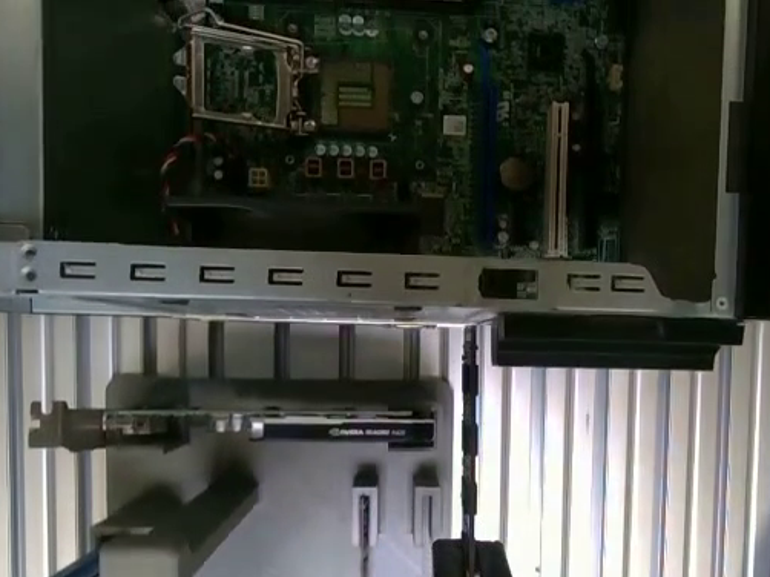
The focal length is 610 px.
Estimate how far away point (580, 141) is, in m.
0.35
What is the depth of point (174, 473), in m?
0.36
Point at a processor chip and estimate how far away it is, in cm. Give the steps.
Position in the image: (355, 89)
Endpoints: (354, 131), (356, 63)
Span in pixels = √((356 − 354)² + (131 − 63)²) = 68 px
Actual span ≈ 3.9 cm
Distance from the camera = focal length × actual span / span in pixels = 610 × 3.9 / 68 = 35.0 cm
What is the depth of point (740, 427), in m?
0.39
